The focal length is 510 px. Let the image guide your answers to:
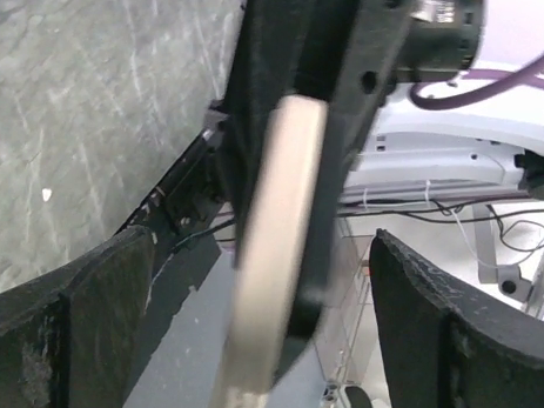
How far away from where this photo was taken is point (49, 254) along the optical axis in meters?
0.410

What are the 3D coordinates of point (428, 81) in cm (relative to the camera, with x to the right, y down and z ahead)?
(9.6, -7.5, 30.5)

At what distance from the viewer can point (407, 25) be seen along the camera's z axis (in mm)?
191

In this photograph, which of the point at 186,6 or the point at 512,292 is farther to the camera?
the point at 512,292

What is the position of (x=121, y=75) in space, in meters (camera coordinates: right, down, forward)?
(-0.147, -0.126, 0.492)

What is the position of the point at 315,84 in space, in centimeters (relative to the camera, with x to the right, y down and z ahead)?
(1.8, -4.9, 20.5)

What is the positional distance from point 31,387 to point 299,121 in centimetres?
8.3

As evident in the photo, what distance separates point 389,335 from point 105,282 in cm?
6.6

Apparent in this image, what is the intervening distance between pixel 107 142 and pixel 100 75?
6.3 cm

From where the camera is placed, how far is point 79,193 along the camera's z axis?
438mm

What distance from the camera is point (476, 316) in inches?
3.30

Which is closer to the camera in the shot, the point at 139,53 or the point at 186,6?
the point at 139,53

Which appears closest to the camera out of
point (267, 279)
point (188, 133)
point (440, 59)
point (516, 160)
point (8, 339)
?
point (8, 339)

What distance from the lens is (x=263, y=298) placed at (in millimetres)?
119

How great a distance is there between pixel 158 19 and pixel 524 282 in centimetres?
70.6

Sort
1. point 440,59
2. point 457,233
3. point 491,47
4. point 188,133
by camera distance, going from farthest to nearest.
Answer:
point 457,233 → point 491,47 → point 188,133 → point 440,59

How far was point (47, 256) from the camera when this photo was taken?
16.01 inches

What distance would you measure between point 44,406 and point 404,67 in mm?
265

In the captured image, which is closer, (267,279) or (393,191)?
(267,279)

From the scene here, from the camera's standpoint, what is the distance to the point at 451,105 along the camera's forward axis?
13.83 inches

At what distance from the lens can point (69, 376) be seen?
0.094 metres

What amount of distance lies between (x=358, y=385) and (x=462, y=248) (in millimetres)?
322

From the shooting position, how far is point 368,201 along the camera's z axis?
82.9 cm
